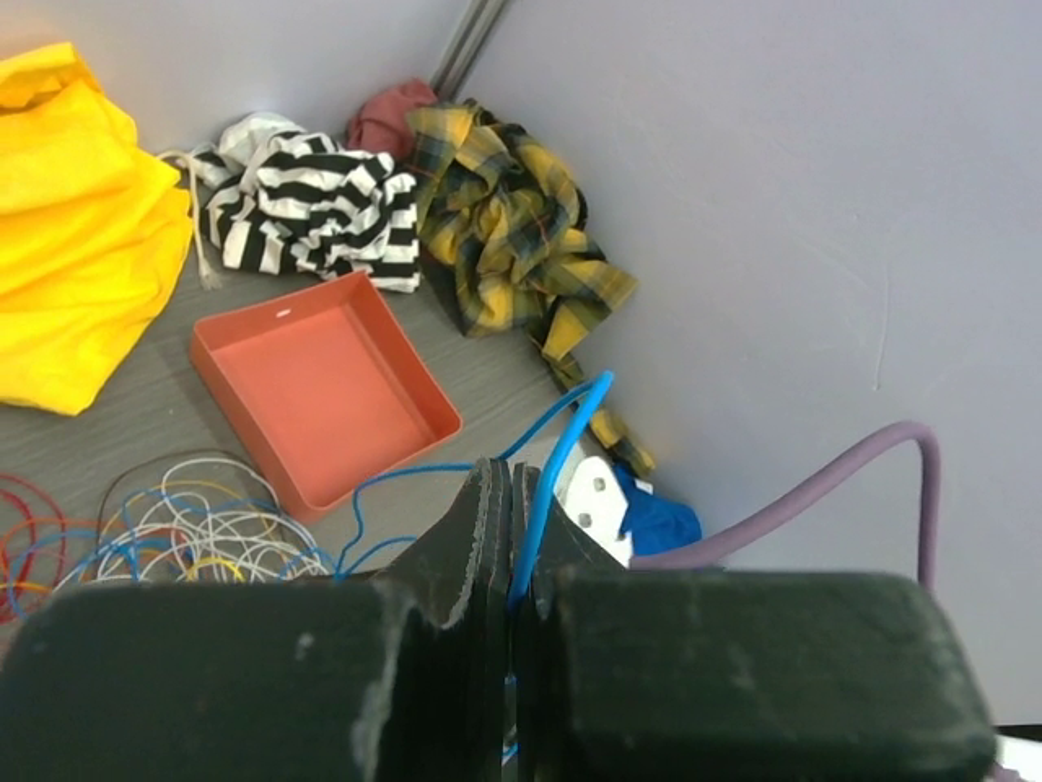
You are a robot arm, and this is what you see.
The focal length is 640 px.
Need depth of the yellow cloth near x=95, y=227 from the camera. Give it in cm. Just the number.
52.7
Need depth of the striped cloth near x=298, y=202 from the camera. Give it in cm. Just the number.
64.1
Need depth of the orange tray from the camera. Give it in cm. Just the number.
65.7
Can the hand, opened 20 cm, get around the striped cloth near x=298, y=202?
yep
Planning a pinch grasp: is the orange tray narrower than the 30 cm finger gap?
yep
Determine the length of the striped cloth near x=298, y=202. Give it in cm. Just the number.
22.1
